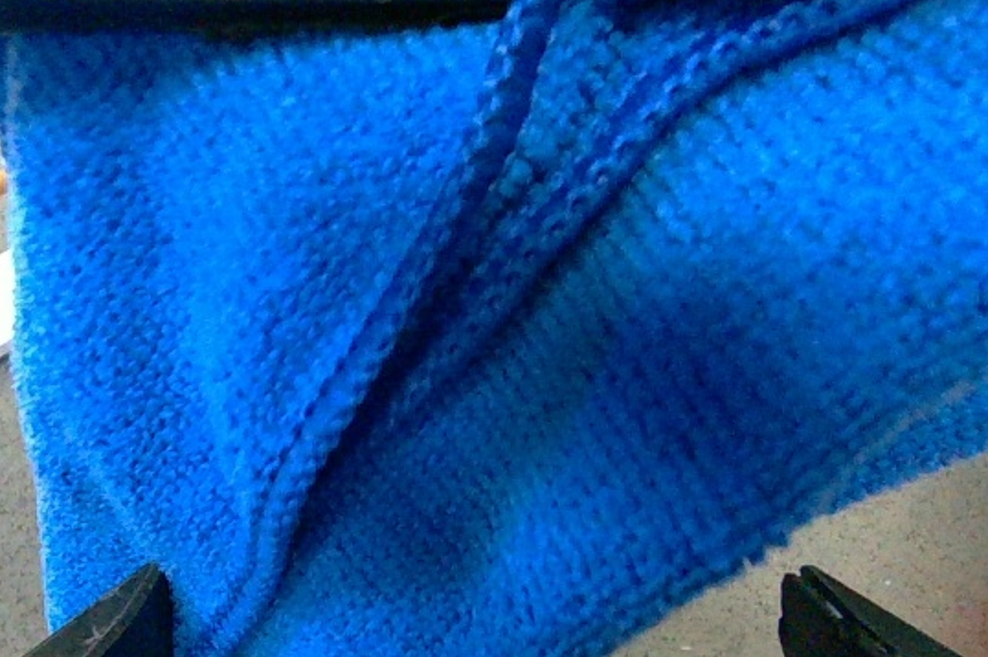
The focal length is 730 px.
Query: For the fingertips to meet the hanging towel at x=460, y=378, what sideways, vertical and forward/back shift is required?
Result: left by 0.002 metres, up by 0.037 metres, back by 0.011 metres
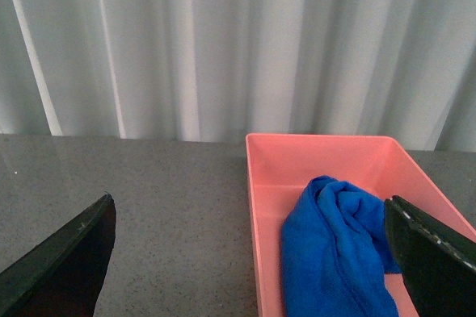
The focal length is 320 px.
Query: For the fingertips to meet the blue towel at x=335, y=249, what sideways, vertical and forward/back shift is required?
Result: right by 0.127 metres, down by 0.231 metres, forward by 0.175 metres
